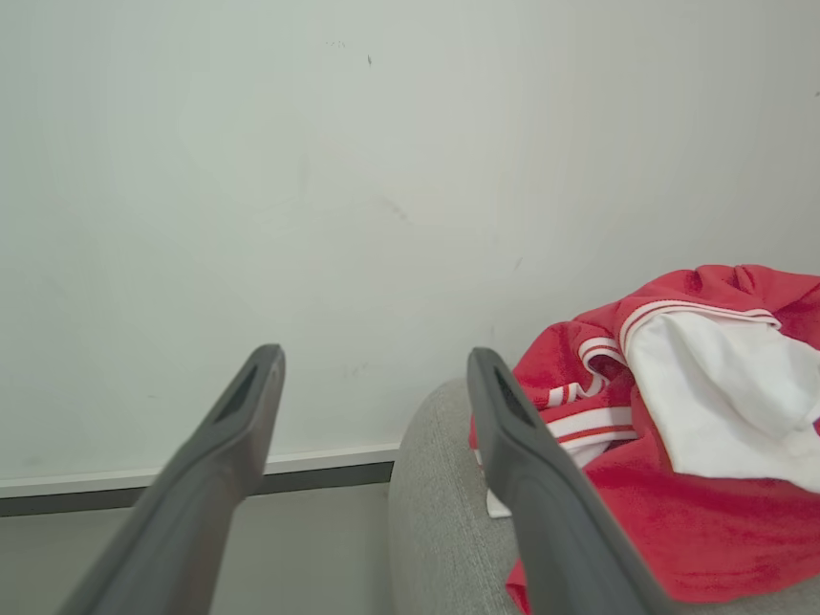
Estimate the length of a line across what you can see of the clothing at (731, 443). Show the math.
Physical size ~ 16.8 cm
Opposite edges: (648, 284), (803, 579)
Size in the image = sqrt((803 - 648)**2 + (579 - 284)**2) = 333 px
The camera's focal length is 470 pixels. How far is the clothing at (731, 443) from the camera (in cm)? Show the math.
Depth = focal length * physical size / size in the image = 470 * 16.8 / 333 = 23.7 cm
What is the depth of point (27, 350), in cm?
59.8
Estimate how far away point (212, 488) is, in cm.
7.6
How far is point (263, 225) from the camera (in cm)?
55.5
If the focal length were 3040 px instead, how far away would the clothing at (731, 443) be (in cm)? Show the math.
Depth = focal length * physical size / size in the image = 3040 * 16.8 / 333 = 153.4 cm
